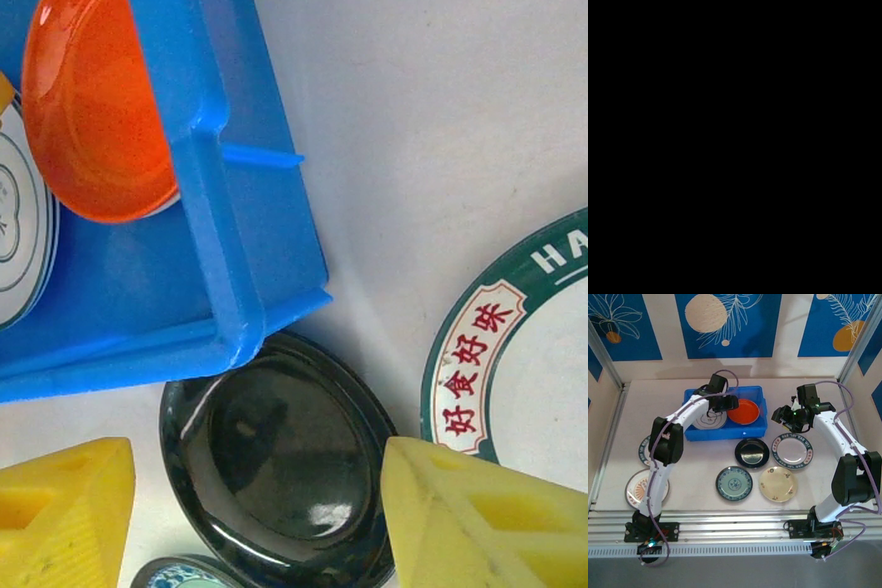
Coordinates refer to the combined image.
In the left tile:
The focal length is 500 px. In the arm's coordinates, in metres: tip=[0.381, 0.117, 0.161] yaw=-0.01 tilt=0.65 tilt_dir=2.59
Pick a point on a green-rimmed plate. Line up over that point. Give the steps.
Green-rimmed plate: at (576, 387)
Going straight down, the gripper lands at: (439, 322)
Offset right in the picture: about 0.052 m
Offset up in the picture: about -0.017 m
Picture right, in the arm's axes = (cos(yaw), sin(yaw)) = (cos(-0.01), sin(-0.01)) = (1.000, -0.010)
Picture up, in the arm's axes = (-sin(yaw), cos(yaw)) = (0.010, 1.000)
Move = offset right * picture right + offset up * picture up = 0.052 * (1.000, -0.010) + (-0.017) * (0.010, 1.000) = (0.052, -0.018) m
Target = tip + move = (0.381, 0.117) + (0.052, -0.018) = (0.433, 0.099) m
Length of the move = sqrt(0.052^2 + (-0.018)^2) = 0.055 m
Lined up to begin with (within 0.02 m)? 0.055 >= 0.02, so no
